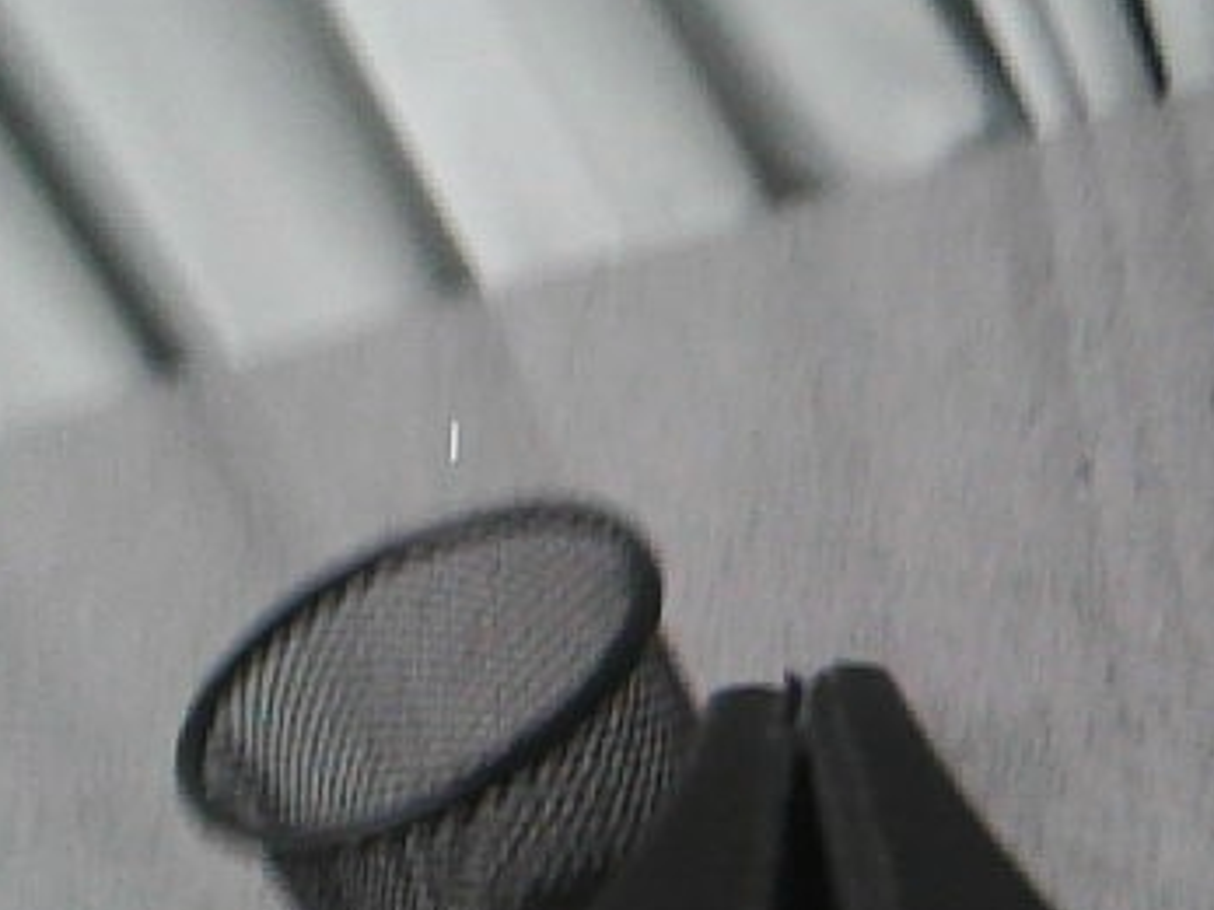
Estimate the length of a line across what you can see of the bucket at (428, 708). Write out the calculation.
Physical size ≈ 7.9 cm
Edges: (287, 895), (659, 576)
Apparent size = √((659 − 287)² + (895 − 576)²) = 490 px
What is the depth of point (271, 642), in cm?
32.2
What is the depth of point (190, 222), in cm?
71.0
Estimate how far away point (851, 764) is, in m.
0.097
